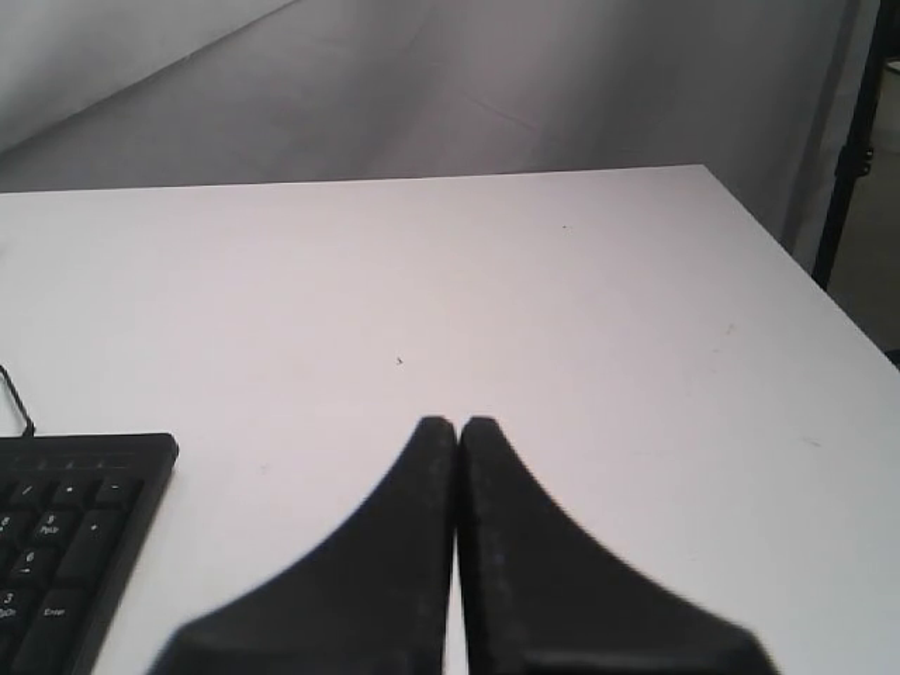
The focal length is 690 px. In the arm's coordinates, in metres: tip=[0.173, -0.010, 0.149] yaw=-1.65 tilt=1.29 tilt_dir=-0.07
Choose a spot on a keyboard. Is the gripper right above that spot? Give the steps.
Keyboard: at (63, 542)
Going straight down, the gripper lands: below the picture
Offset right in the picture ≈ -0.170 m
Offset up in the picture ≈ 0.107 m
Picture right, in the arm's axes = (cos(yaw), sin(yaw)) = (cos(-1.65), sin(-1.65)) = (-0.079, -0.997)
Picture up, in the arm's axes = (-sin(yaw), cos(yaw)) = (0.997, -0.079)
Move = offset right × picture right + offset up × picture up = -0.170 × (-0.079, -0.997) + 0.107 × (0.997, -0.079) = (0.120, 0.161) m
New position = tip + move = (0.173, -0.010) + (0.120, 0.161) = (0.293, 0.151) m
Distance to move = √(0.120² + 0.161²) = 0.201 m
Lined up (within 0.02 m)? 0.201 ≥ 0.02, so no
